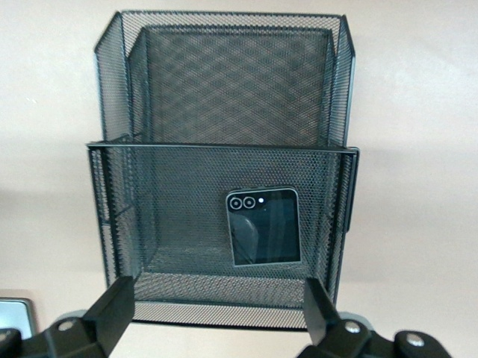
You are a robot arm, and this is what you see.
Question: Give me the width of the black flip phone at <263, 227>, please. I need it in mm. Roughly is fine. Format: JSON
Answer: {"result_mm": 71}

